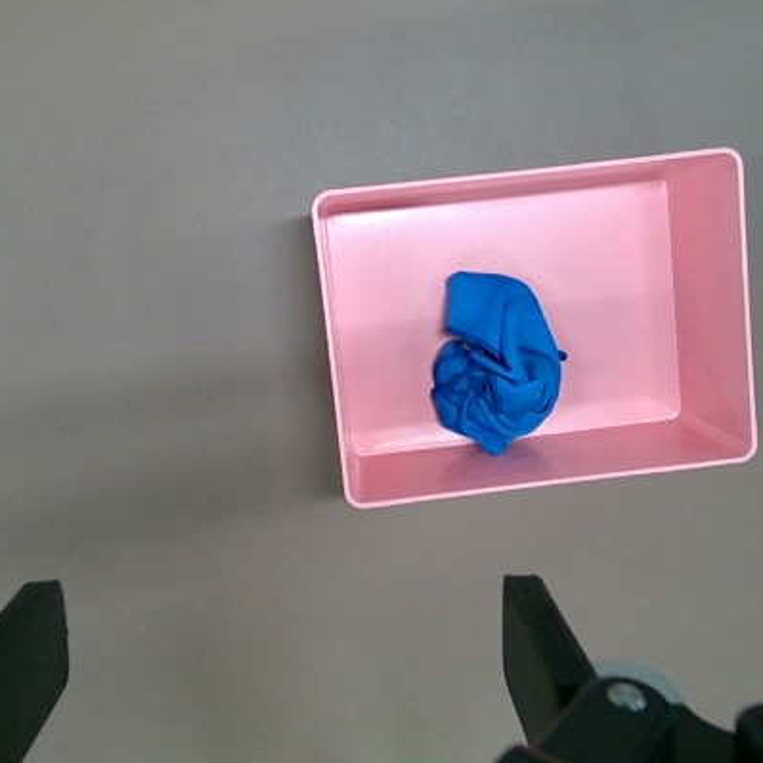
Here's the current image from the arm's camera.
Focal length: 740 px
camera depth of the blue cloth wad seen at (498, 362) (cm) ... 60.4
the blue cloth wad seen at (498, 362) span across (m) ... 0.103
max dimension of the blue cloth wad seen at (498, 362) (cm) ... 14.6
